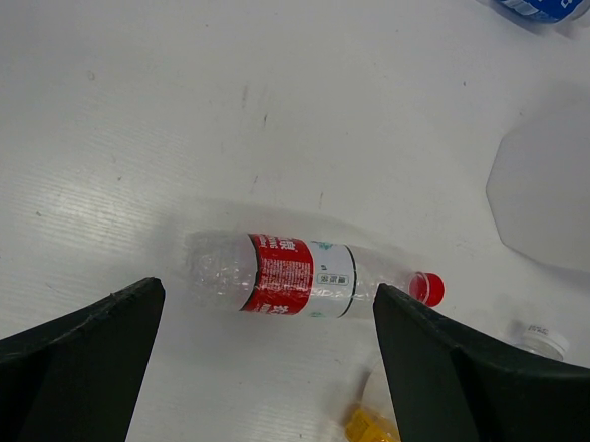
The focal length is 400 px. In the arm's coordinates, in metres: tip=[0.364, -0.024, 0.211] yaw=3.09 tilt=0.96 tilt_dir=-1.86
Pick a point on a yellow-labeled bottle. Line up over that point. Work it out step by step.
Yellow-labeled bottle: at (373, 441)
Spot straight below the gripper: (213, 273)
Error right in the picture ≈ 0.140 m
Error up in the picture ≈ -0.143 m
Picture right, in the arm's axes = (cos(yaw), sin(yaw)) = (cos(3.09), sin(3.09)) = (-0.999, 0.052)
Picture up, in the arm's axes = (-sin(yaw), cos(yaw)) = (-0.052, -0.999)
Move = error right × picture right + error up × picture up = 0.140 × (-0.999, 0.052) + (-0.143) × (-0.052, -0.999) = (-0.132, 0.150) m
New position = tip + move = (0.364, -0.024) + (-0.132, 0.150) = (0.232, 0.126) m
Length of the move = √((-0.132)² + 0.150²) = 0.200 m
Lined up before moving (within 0.02 m)? 0.200 ≥ 0.02, so no
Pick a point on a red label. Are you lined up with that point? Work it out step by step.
Red label: at (298, 276)
Spot straight below the gripper: (213, 273)
Error right in the picture ≈ 0.063 m
Error up in the picture ≈ -0.002 m
Picture right, in the arm's axes = (cos(yaw), sin(yaw)) = (cos(3.09), sin(3.09)) = (-0.999, 0.052)
Picture up, in the arm's axes = (-sin(yaw), cos(yaw)) = (-0.052, -0.999)
Move = error right × picture right + error up × picture up = 0.063 × (-0.999, 0.052) + (-0.002) × (-0.052, -0.999) = (-0.063, 0.005) m
New position = tip + move = (0.364, -0.024) + (-0.063, 0.005) = (0.301, -0.019) m
Length of the move = √((-0.063)² + 0.005²) = 0.063 m
Lined up (within 0.02 m)? 0.063 ≥ 0.02, so no
